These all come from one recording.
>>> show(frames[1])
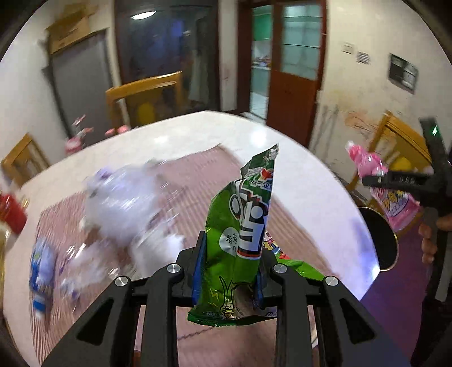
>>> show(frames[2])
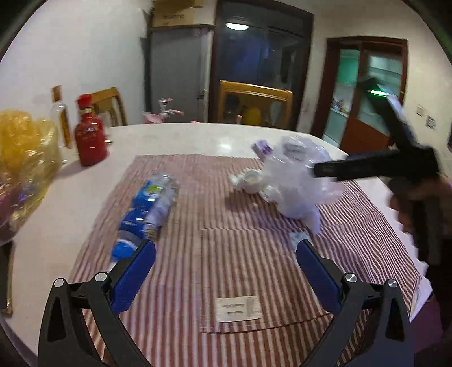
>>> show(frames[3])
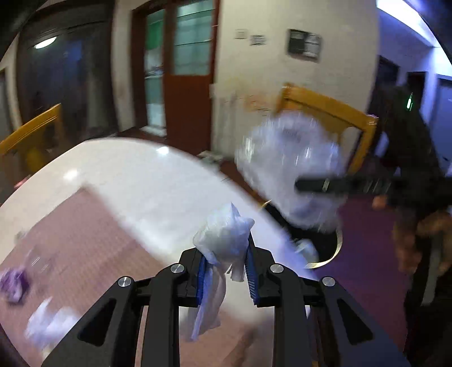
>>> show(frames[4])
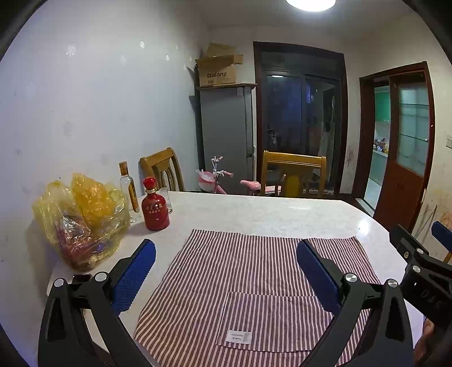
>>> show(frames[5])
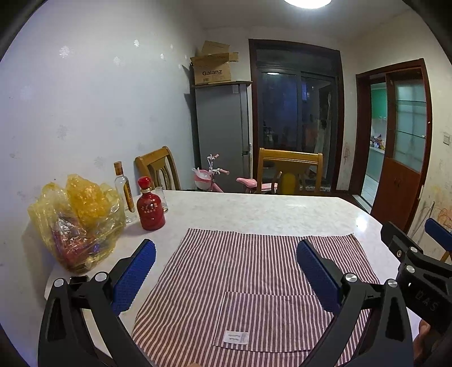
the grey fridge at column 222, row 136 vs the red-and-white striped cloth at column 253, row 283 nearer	the red-and-white striped cloth
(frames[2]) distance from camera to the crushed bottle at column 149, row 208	20 centimetres
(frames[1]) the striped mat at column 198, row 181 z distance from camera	37 centimetres
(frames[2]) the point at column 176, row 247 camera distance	21 centimetres
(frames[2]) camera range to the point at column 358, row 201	34 centimetres
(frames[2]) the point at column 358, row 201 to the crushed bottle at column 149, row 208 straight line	44 centimetres
